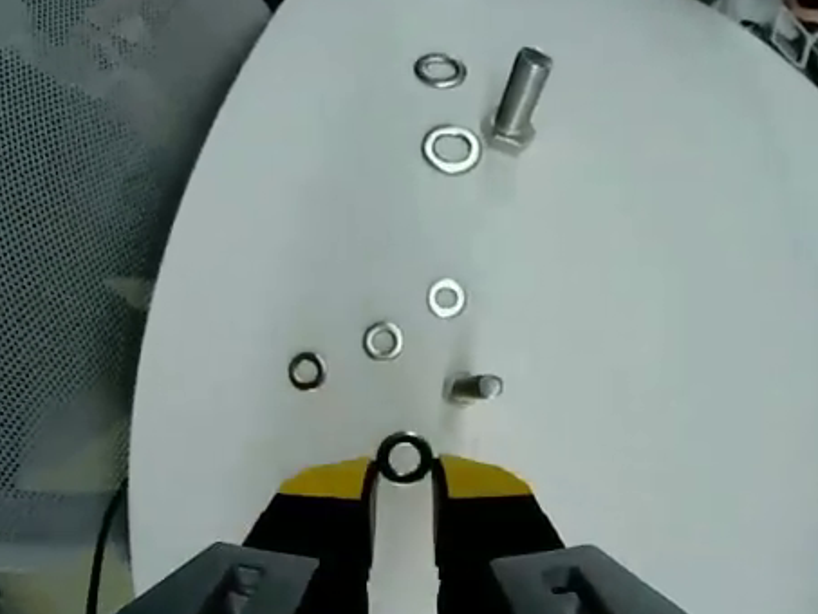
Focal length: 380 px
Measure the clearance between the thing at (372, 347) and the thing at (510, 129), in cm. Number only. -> 12.2
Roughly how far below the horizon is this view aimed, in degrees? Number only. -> 77
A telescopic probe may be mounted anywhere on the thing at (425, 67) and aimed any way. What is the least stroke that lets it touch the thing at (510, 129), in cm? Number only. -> 3.9
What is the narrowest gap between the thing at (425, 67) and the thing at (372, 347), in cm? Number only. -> 16.2
